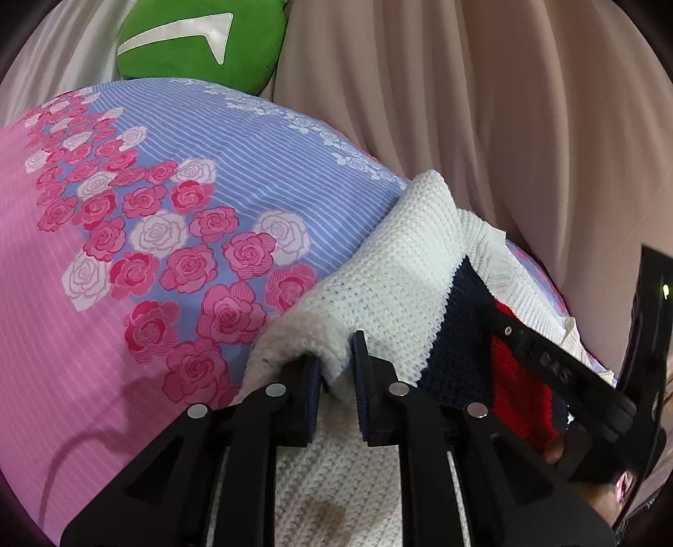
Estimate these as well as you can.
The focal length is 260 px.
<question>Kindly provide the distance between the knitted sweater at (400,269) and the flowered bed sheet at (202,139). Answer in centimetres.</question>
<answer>19.7 centimetres.</answer>
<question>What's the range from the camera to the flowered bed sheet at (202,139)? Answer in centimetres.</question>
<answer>18.4 centimetres.</answer>
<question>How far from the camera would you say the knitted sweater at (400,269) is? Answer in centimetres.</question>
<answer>13.9 centimetres.</answer>
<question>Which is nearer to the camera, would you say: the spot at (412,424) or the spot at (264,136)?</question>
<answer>The spot at (412,424).</answer>
